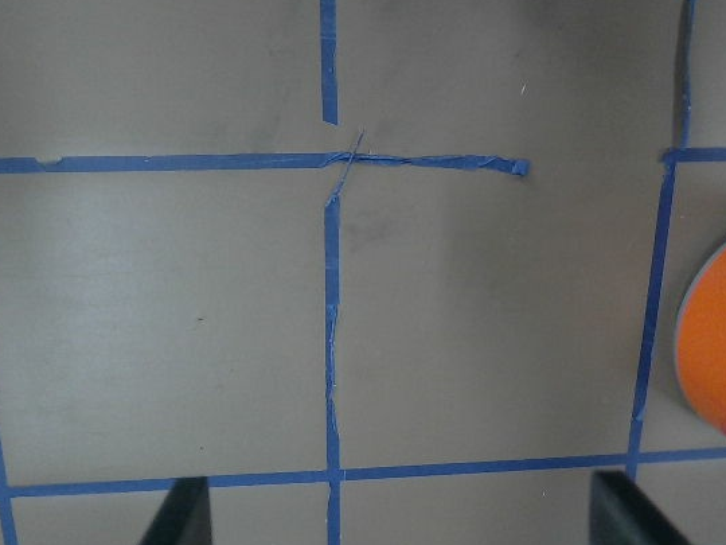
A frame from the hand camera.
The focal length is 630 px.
camera-to-pixel <456, 159> distance: 42.7 cm
camera depth of pixel <527, 521>: 51.5 cm
measured distance pixel <297, 533> to pixel <47, 359>: 23.2 cm
viewer distance to pixel <47, 359>: 43.9 cm
distance from camera to pixel <297, 533>: 49.8 cm
range to pixel <270, 27>: 39.1 cm
pixel <156, 203> distance to camera: 41.5 cm
